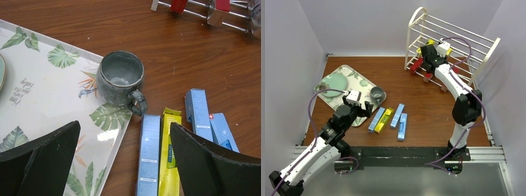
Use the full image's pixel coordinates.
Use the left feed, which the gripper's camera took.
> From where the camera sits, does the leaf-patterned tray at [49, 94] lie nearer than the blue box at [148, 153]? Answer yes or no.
no
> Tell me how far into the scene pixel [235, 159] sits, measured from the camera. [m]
roughly 0.065 metres
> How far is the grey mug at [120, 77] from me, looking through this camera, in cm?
roughly 36.3 centimetres
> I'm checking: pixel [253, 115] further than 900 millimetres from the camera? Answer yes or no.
no
